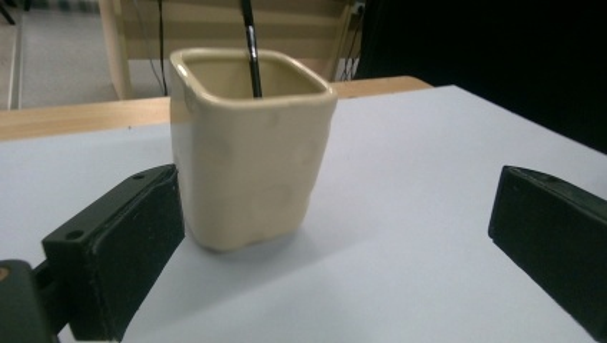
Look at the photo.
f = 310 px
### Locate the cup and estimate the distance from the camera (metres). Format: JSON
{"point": [251, 150], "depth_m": 0.157}

